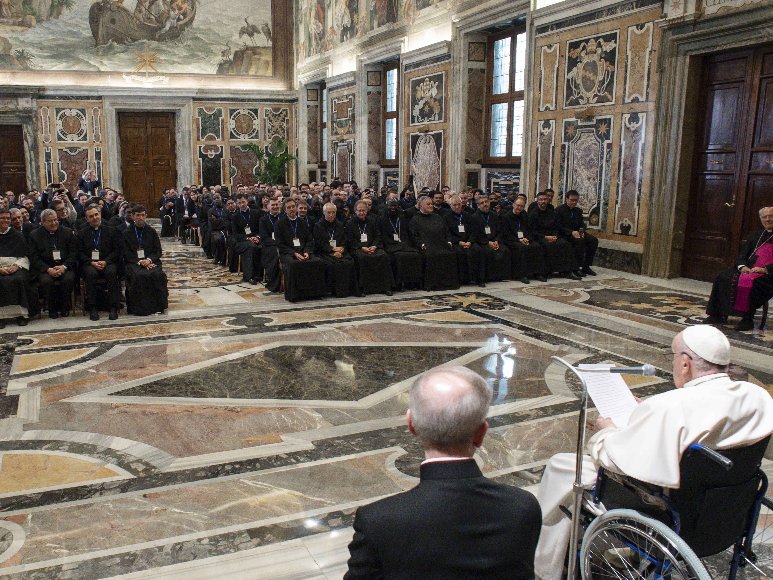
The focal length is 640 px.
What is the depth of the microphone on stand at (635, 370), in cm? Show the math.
Opposite edges: (609, 370), (656, 370)
Actual span ≈ 15.5 cm
Span in pixels = 656 - 609 = 47 px
Distance = focal length × actual span / span in pixels = 640 × 15.5 / 47 = 211.1 cm
